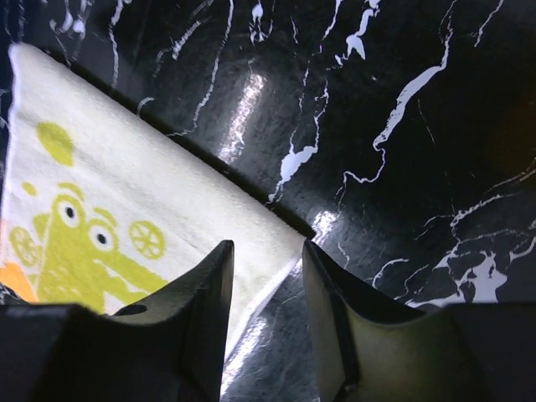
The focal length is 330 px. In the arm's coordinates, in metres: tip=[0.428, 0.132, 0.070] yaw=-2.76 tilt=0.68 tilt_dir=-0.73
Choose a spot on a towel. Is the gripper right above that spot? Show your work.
Towel: pixel (112, 209)
Where the gripper would land: (300, 211)
Offset right in the picture ≈ -0.146 m
Offset up in the picture ≈ -0.010 m
Picture right, in the arm's axes = (cos(yaw), sin(yaw)) = (cos(-2.76), sin(-2.76)) = (-0.928, -0.372)
Picture up, in the arm's axes = (-sin(yaw), cos(yaw)) = (0.372, -0.928)
Move = offset right · picture right + offset up · picture up = -0.146 · (-0.928, -0.372) + (-0.010) · (0.372, -0.928) = (0.132, 0.064) m
New position = tip + move = (0.428, 0.132) + (0.132, 0.064) = (0.560, 0.196) m
Distance to move = √(0.132² + 0.064²) = 0.147 m
Lined up (within 0.02 m)? 0.147 ≥ 0.02, so no
